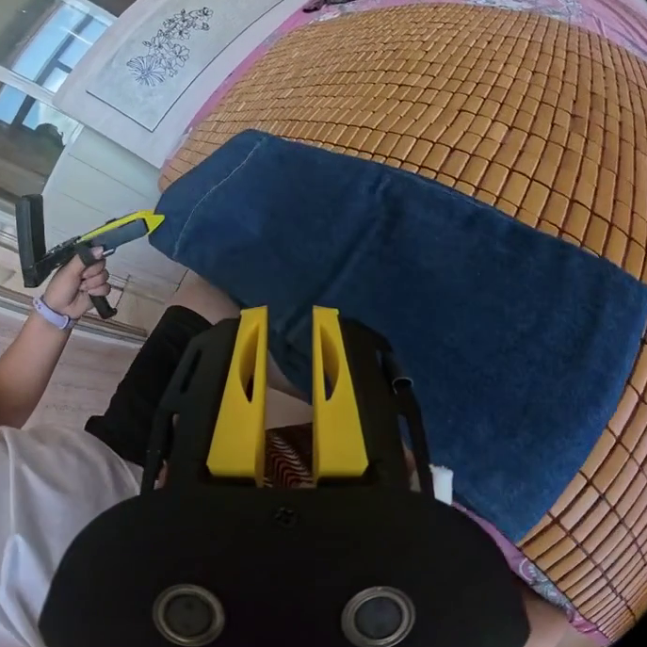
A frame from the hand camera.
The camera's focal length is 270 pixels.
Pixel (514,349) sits 18 centimetres from the camera.
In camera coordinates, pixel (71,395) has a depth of 81 centimetres.
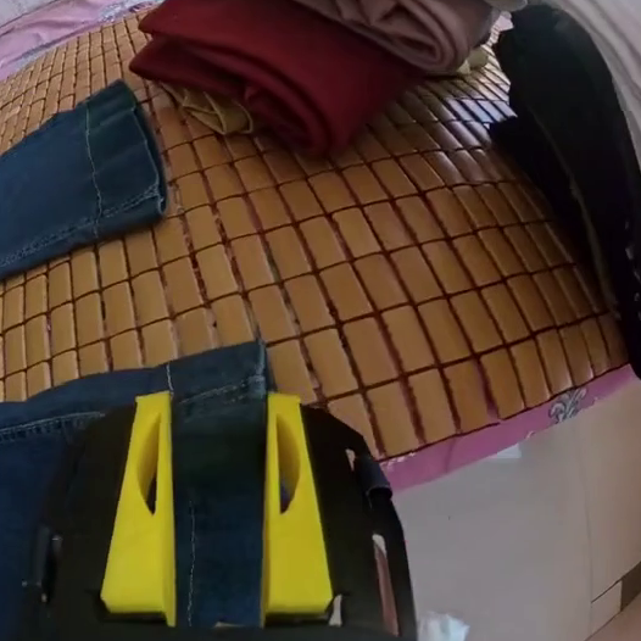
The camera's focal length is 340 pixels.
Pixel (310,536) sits 6 centimetres from the camera.
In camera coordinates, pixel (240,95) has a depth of 25 centimetres.
